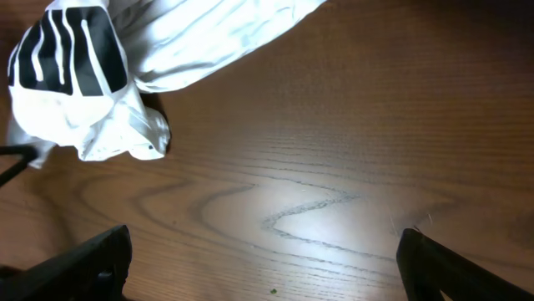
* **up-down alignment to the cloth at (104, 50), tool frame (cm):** up by 5.0
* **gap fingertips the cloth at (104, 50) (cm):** 25.7
